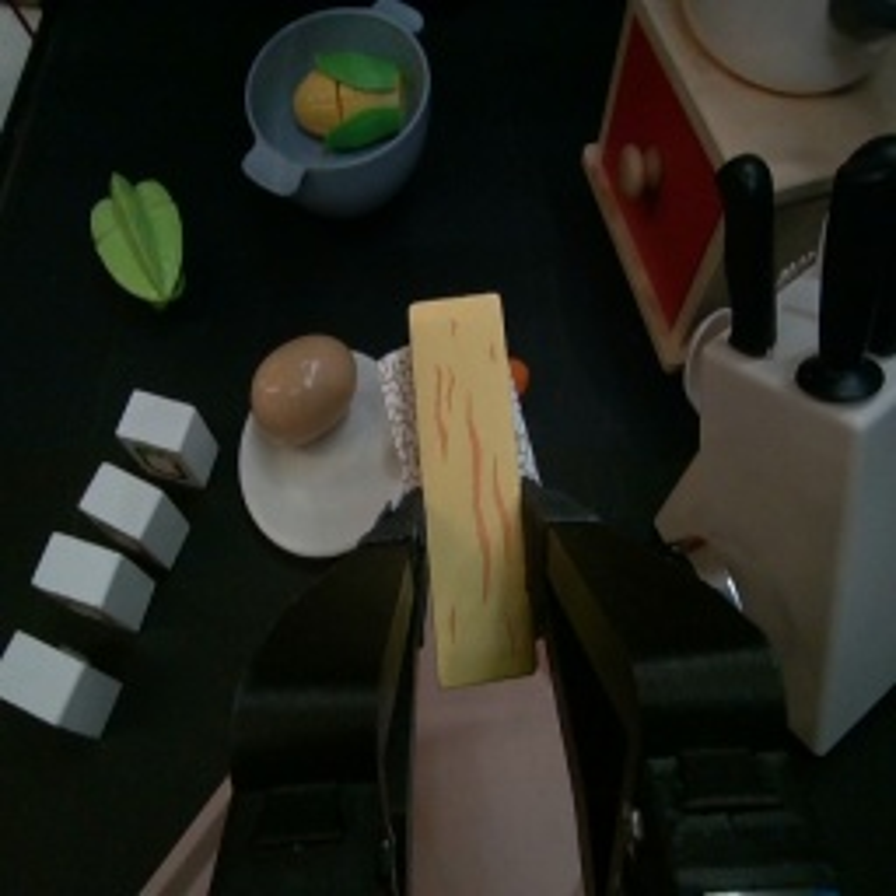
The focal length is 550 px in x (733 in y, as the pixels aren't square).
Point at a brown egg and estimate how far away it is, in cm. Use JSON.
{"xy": [306, 383], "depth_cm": 28.4}
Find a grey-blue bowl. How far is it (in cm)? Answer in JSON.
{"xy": [344, 110], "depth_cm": 38.0}
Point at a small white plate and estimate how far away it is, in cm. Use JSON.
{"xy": [281, 502], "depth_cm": 29.4}
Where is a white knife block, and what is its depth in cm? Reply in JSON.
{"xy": [803, 495], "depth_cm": 20.8}
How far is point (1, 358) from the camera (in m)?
0.332
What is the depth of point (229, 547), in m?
0.289
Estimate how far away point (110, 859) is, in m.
0.234
